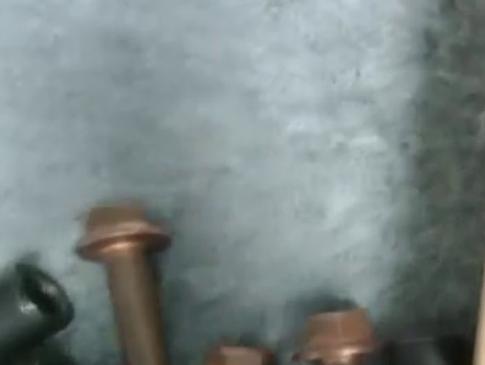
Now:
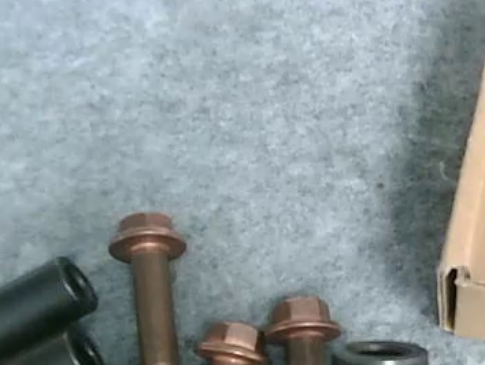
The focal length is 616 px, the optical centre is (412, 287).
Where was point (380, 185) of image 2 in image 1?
[405, 145]
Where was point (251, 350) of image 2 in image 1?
out of view
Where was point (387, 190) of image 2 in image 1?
[414, 150]
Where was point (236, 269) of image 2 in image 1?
[236, 263]
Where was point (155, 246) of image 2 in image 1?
[131, 246]
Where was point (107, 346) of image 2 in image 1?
out of view
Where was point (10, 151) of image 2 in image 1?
out of view
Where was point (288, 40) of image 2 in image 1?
out of view
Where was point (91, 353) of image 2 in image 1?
out of view
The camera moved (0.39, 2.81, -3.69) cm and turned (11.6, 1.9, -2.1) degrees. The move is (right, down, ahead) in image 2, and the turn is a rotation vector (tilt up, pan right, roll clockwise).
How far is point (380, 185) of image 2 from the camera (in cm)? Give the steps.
Same point in image 1: (405, 145)
Lens distortion: small
Without the rotation = (405, 145) rotated by (-11.6, -1.9, 2.1) degrees = (388, 272)
Shift in y = 272 - 185 = 87 px
Pixels from centre = 272 - 287 = -15 px
Depth = (focal length × move down - pixels from centre × move ahead) / shift = (616 × 2.81 - (-15) × (-3.69)) / 87 = (1730.96 - 55.35) / 87 = 1675.61 / 87 = 19.3 cm
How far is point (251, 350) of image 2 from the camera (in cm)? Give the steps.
Same point in image 1: out of view, so can't triangulate
Depth ≈ 16.0 cm
